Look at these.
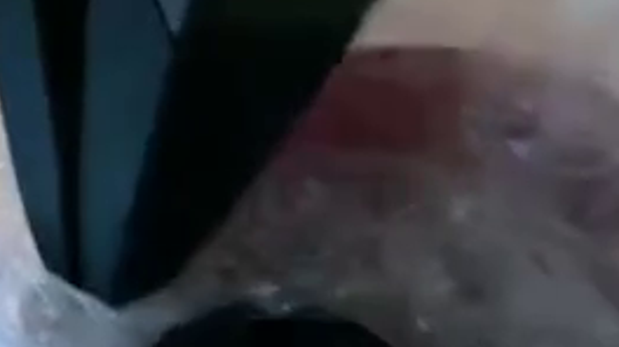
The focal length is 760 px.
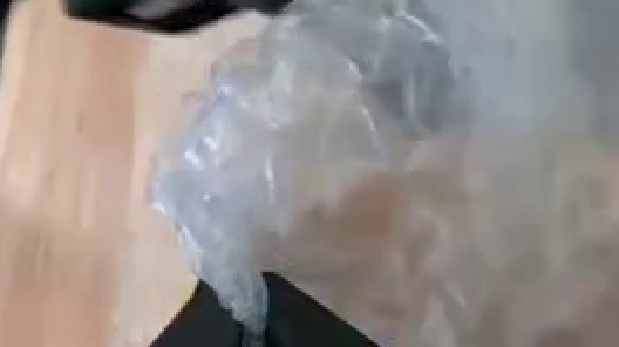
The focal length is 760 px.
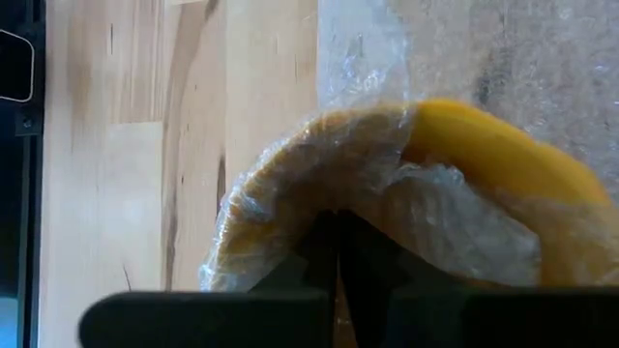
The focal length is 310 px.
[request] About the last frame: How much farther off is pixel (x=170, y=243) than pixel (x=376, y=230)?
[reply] 10.1 cm
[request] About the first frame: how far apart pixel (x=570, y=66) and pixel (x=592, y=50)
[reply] 0.6 cm
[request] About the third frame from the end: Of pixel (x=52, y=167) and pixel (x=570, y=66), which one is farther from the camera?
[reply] pixel (x=570, y=66)
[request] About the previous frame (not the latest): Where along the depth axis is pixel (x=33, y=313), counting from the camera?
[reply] 28.9 cm
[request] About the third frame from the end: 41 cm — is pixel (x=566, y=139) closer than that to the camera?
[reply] yes
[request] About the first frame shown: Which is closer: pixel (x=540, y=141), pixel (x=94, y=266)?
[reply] pixel (x=94, y=266)
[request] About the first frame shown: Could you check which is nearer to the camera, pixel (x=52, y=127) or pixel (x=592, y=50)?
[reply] pixel (x=52, y=127)
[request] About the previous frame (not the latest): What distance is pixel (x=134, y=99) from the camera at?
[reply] 33.2 cm
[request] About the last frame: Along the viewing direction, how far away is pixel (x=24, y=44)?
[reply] 19.9 cm
